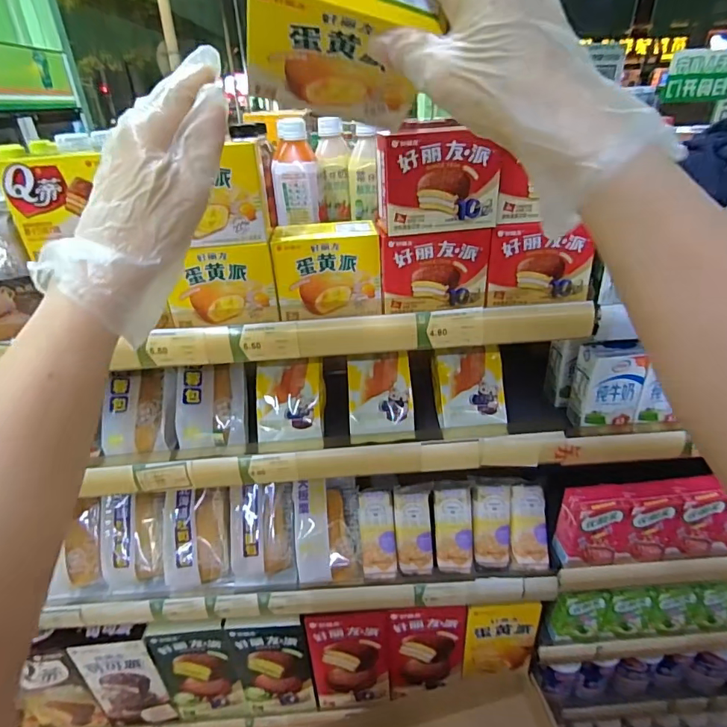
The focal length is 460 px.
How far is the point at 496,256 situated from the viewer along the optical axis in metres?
0.453

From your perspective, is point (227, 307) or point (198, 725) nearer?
point (227, 307)

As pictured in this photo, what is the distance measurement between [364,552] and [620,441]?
347 mm

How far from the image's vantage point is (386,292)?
0.464 metres

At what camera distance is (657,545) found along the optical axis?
23.18 inches

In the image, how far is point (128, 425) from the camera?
563 mm

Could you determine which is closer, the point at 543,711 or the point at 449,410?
the point at 449,410

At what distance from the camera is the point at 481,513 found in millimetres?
618

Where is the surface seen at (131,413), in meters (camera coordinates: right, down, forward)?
(-0.286, 0.061, 0.565)

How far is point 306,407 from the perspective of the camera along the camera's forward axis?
563 mm

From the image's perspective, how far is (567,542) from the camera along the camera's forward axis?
1.940ft

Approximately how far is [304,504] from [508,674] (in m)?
0.414

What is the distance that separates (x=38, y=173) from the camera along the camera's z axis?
38.9 cm

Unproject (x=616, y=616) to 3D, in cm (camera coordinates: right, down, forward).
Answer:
(36.9, 36.8, 66.6)

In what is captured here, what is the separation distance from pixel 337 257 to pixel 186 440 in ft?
0.968

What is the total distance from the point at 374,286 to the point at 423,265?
5.4cm

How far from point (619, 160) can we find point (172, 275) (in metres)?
0.237

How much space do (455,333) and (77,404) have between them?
13.68 inches

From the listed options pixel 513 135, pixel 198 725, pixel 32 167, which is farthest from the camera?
pixel 198 725

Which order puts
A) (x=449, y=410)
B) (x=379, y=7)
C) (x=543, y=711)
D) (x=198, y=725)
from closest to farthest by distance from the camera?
(x=379, y=7) → (x=449, y=410) → (x=543, y=711) → (x=198, y=725)

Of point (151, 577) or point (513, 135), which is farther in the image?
point (151, 577)

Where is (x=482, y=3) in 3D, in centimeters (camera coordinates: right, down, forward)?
(5.3, -16.0, 20.3)

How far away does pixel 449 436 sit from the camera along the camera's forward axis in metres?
0.569
